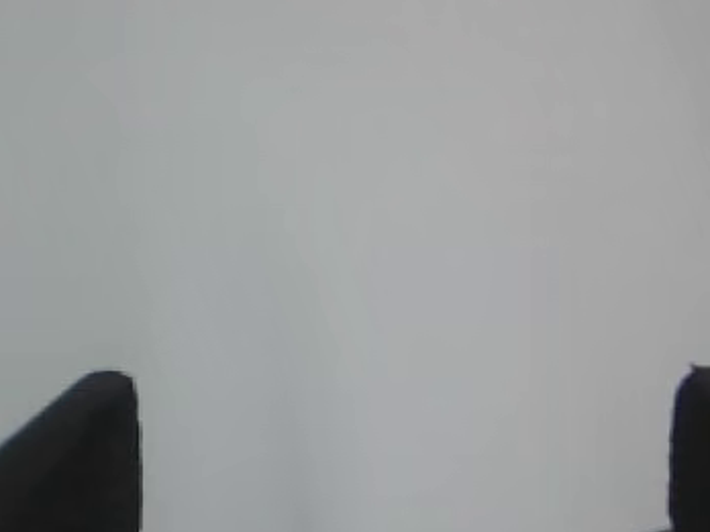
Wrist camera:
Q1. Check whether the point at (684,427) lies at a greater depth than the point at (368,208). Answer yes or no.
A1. No.

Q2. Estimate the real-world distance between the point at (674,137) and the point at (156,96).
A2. ~244mm.

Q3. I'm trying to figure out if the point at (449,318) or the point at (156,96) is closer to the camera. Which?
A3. The point at (449,318).

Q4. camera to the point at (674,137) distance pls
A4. ~463mm.

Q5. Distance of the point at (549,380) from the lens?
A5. ~396mm.

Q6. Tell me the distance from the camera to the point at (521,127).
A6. ~466mm.

